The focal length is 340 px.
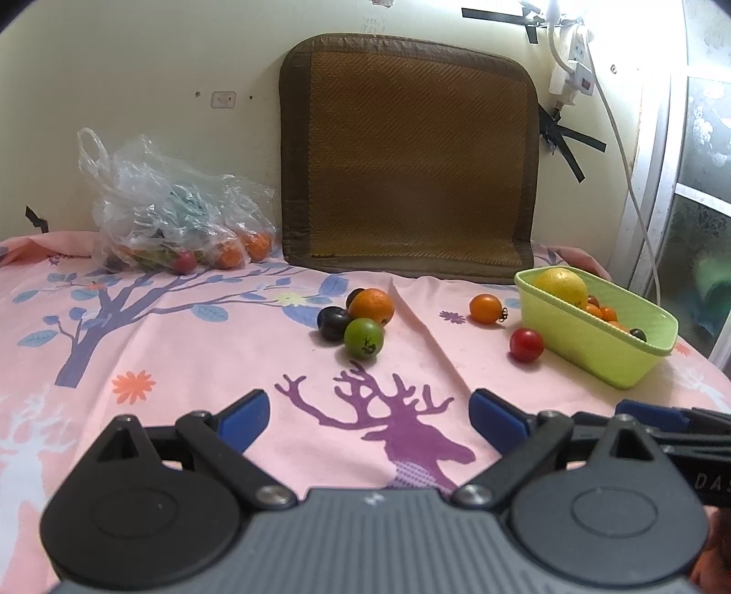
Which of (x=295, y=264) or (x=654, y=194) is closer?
(x=295, y=264)

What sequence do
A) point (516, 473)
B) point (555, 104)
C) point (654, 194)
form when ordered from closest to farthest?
point (516, 473) < point (555, 104) < point (654, 194)

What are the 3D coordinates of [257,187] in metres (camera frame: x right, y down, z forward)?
(-0.155, -0.168, 0.410)

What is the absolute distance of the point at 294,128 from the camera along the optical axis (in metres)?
0.38

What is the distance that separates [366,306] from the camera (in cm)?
26.0

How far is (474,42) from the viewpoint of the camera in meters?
0.36

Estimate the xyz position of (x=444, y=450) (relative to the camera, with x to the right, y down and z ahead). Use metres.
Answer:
(0.038, 0.074, 0.173)

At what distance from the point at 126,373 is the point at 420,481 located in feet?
0.64

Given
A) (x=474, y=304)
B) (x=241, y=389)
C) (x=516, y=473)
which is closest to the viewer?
(x=516, y=473)

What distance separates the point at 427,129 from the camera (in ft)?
1.32

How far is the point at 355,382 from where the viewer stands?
0.22m

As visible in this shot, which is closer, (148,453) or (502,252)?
(148,453)

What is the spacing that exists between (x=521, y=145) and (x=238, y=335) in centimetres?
45.9

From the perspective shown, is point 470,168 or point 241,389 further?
point 470,168

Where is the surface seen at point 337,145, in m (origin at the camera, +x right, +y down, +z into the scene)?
(-0.047, -0.216, 0.399)

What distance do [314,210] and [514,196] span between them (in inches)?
11.74

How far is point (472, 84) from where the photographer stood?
1.247 ft

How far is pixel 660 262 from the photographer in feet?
1.67

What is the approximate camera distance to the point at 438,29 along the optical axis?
13.64 inches

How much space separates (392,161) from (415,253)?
130 mm

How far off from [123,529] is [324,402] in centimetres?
16.0

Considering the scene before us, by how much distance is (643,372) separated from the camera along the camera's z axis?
0.715ft

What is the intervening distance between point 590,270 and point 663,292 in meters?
0.20
